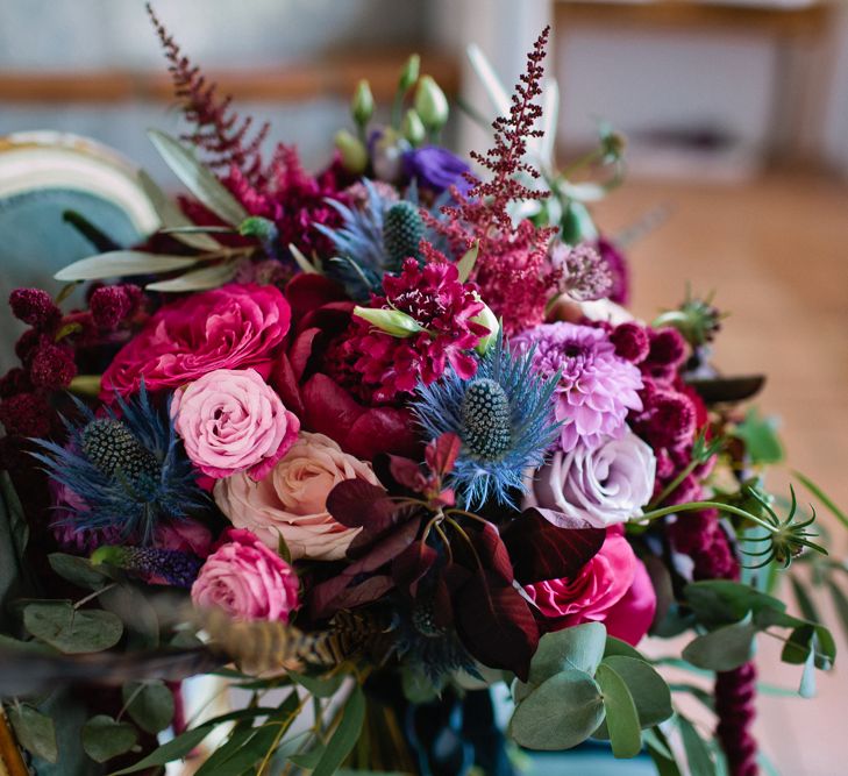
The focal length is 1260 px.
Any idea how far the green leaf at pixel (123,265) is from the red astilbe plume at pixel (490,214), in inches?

~7.3 in.

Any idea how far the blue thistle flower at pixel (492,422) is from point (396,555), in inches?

~2.5 in.

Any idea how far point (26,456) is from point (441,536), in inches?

~7.1 in.

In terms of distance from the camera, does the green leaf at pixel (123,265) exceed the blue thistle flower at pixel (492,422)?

Yes.

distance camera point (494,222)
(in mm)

~525 mm.

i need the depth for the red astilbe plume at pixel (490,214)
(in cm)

~51.7 cm.

